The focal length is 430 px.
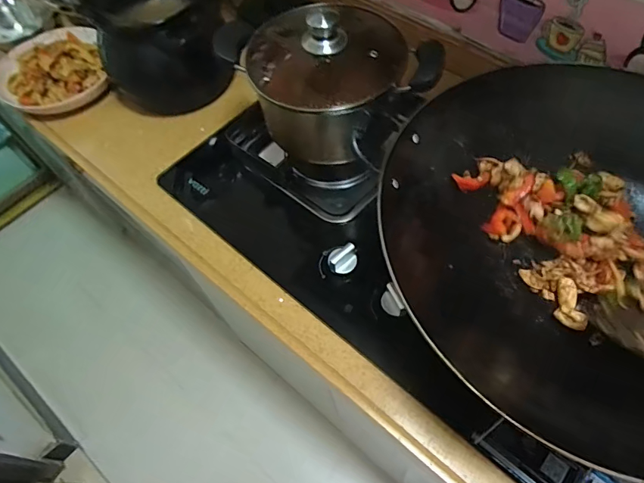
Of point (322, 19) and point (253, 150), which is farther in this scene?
point (253, 150)

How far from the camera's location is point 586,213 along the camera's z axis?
1.588 feet

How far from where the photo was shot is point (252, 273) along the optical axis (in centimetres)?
60.2

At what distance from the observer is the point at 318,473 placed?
116.0cm

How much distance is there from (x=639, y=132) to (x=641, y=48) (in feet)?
0.42

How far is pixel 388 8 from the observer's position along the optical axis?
0.79 metres

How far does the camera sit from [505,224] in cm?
51.0

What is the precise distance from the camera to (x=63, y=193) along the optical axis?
5.487 feet

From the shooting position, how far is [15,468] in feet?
3.24

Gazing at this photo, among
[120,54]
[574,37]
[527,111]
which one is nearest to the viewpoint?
[527,111]

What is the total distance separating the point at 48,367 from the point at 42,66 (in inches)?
41.95

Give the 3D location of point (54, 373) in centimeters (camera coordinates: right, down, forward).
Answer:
(-88.7, 45.0, 147.4)

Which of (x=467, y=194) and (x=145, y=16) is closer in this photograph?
(x=467, y=194)

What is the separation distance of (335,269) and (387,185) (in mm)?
166

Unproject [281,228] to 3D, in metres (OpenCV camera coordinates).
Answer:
(-0.077, -0.021, 0.873)

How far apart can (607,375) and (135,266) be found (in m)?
1.56

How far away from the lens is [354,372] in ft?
1.70

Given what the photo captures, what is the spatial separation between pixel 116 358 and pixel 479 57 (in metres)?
1.46

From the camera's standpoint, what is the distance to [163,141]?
741 mm

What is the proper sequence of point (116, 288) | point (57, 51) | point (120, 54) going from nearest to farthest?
point (120, 54) < point (57, 51) < point (116, 288)

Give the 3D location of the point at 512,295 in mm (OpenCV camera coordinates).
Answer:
(220, 64, 482)

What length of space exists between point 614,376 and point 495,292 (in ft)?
0.47

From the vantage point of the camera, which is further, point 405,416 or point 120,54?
point 120,54
